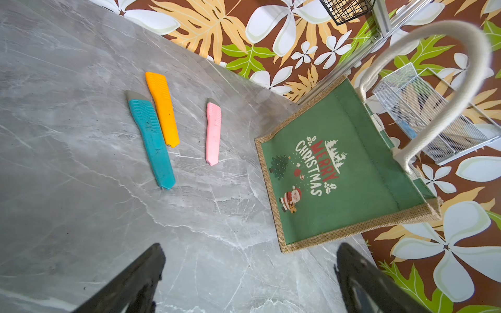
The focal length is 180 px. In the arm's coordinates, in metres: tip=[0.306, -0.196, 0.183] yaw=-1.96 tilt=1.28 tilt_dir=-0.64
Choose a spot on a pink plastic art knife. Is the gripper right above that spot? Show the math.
Pink plastic art knife: pixel (213, 108)
Spot straight below the gripper: (151, 287)
Gap right in the picture ≈ 0.015 m
Gap up in the picture ≈ 0.300 m
Picture right, in the arm's axes = (cos(yaw), sin(yaw)) = (cos(-1.96), sin(-1.96)) = (-0.379, -0.925)
Picture up, in the arm's axes = (-sin(yaw), cos(yaw)) = (0.925, -0.379)
Move = gap right × picture right + gap up × picture up = 0.015 × (-0.379, -0.925) + 0.300 × (0.925, -0.379) = (0.272, -0.128) m
Target = tip + move = (0.306, -0.196) + (0.272, -0.128) = (0.578, -0.324) m
Length of the move = √(0.272² + (-0.128)²) = 0.301 m
Lined up (within 0.02 m)? 0.301 ≥ 0.02, so no
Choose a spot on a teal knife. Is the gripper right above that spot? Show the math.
Teal knife: pixel (143, 112)
Spot straight below the gripper: (151, 287)
Gap right in the picture ≈ -0.090 m
Gap up in the picture ≈ 0.200 m
Picture right, in the arm's axes = (cos(yaw), sin(yaw)) = (cos(-1.96), sin(-1.96)) = (-0.379, -0.925)
Picture up, in the arm's axes = (-sin(yaw), cos(yaw)) = (0.925, -0.379)
Move = gap right × picture right + gap up × picture up = -0.090 × (-0.379, -0.925) + 0.200 × (0.925, -0.379) = (0.219, 0.007) m
Target = tip + move = (0.306, -0.196) + (0.219, 0.007) = (0.525, -0.189) m
Length of the move = √(0.219² + 0.007²) = 0.219 m
Lined up (within 0.02 m)? 0.219 ≥ 0.02, so no
